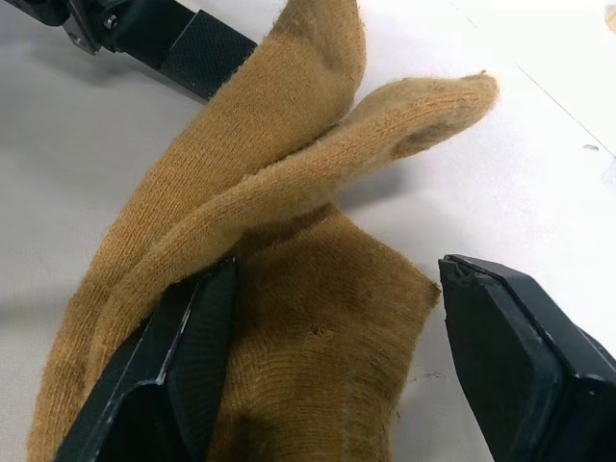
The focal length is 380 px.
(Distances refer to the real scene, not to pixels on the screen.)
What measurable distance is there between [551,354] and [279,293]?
59 mm

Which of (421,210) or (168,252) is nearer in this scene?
(168,252)

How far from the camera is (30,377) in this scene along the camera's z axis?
0.079m

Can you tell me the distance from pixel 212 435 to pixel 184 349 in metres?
0.022

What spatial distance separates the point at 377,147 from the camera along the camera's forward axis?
0.273 ft

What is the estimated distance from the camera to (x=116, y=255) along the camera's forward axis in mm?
76

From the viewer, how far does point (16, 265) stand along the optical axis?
93 mm

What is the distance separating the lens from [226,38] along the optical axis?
0.454 ft

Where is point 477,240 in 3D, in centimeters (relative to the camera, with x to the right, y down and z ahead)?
(6.2, 0.3, 13.4)

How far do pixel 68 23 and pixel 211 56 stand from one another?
44 millimetres

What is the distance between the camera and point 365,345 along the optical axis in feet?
0.304

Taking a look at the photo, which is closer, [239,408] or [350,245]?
[239,408]

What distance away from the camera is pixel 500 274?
7.7 centimetres

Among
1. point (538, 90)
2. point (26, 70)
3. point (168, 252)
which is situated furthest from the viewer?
point (538, 90)

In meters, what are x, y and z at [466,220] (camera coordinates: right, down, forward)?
(0.060, -0.004, 0.138)

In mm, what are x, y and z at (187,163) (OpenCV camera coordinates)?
(-26, -15, 84)

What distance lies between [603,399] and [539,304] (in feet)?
0.056

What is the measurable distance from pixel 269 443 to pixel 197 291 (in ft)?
0.116

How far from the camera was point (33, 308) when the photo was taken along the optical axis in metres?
0.088

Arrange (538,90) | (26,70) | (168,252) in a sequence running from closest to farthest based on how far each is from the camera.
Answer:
(168,252), (26,70), (538,90)

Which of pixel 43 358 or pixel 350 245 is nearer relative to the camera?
pixel 43 358

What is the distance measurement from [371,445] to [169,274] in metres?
0.056

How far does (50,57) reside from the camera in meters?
0.133
